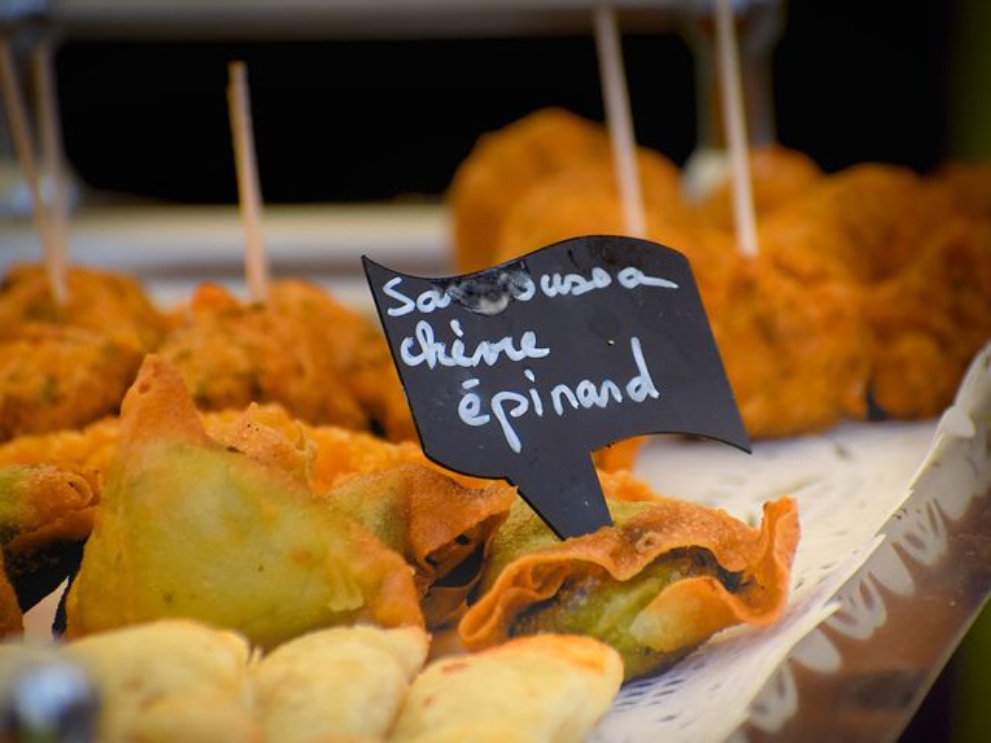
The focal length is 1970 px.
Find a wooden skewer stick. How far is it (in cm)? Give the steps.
Pixel: (246, 180)
Edges: (234, 62), (259, 301)
Size in the image = sqrt((259 - 234)**2 + (301 - 62)**2) = 240 px
True size ~ 6.7 cm
Distance from the camera = focal length * true size / size in the image = 1970 * 6.7 / 240 = 55.0 cm
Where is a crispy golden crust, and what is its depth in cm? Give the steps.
Pixel: (629, 558)
Edges: (483, 585), (793, 554)
Size in the image = sqrt((793 - 483)**2 + (585 - 554)**2) = 312 px
True size ~ 6.8 cm
Distance from the camera = focal length * true size / size in the image = 1970 * 6.8 / 312 = 42.9 cm
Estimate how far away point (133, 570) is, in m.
0.394
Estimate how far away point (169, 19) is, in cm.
74.0
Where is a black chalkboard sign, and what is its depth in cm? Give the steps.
Pixel: (555, 366)
Edges: (397, 366), (722, 366)
Size in the image = 722 - 397 = 325 px
True size ~ 7.3 cm
Distance from the camera = focal length * true size / size in the image = 1970 * 7.3 / 325 = 44.2 cm
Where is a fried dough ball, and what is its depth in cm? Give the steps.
Pixel: (290, 358)
Edges: (175, 330), (401, 389)
Size in the image = sqrt((401 - 175)**2 + (389 - 330)**2) = 234 px
True size ~ 6.9 cm
Distance from the camera = focal length * true size / size in the image = 1970 * 6.9 / 234 = 58.1 cm
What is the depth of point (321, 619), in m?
0.399
